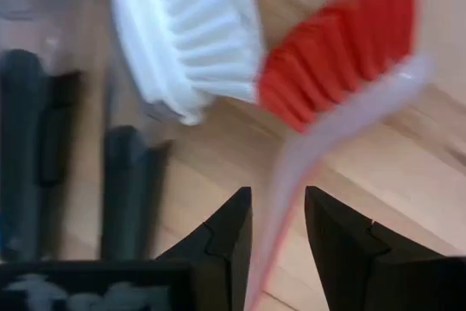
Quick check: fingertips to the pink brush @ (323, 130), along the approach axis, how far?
I'd say 35 mm.

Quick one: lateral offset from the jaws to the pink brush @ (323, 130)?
My estimate is 20 mm to the right.

